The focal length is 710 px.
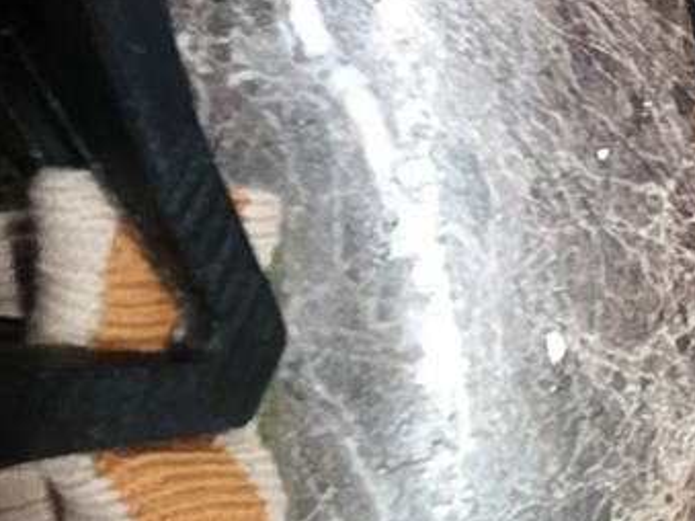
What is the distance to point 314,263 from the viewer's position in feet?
0.35

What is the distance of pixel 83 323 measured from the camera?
0.230 ft

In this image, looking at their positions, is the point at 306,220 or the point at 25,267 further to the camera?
the point at 306,220

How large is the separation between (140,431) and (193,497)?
0.40 inches

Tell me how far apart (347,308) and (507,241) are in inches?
1.14

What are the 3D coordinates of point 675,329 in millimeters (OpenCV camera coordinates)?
(62, 13, 122)

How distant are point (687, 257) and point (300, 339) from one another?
0.243ft

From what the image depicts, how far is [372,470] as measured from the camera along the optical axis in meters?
0.11

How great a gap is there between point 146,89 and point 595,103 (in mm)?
86

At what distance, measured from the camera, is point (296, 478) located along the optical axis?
10.7 centimetres

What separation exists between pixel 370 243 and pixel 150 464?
0.163 feet

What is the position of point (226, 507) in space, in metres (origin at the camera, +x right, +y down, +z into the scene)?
(-0.013, 0.028, 0.075)

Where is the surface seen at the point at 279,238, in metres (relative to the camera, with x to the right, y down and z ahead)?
(-0.010, -0.003, 0.106)

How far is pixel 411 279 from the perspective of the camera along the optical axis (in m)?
0.11

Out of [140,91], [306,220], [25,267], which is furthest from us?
[306,220]

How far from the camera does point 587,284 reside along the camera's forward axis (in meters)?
0.12

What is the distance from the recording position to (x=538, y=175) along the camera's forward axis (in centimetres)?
11.5

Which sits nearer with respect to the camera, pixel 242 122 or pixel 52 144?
pixel 52 144

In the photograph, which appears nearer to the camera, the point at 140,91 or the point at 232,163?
the point at 140,91

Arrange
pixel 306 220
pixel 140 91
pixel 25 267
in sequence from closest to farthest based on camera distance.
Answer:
1. pixel 140 91
2. pixel 25 267
3. pixel 306 220

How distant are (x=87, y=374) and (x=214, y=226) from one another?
0.02 meters

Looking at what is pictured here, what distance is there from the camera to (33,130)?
0.07 meters

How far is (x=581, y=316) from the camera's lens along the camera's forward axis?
0.385 ft
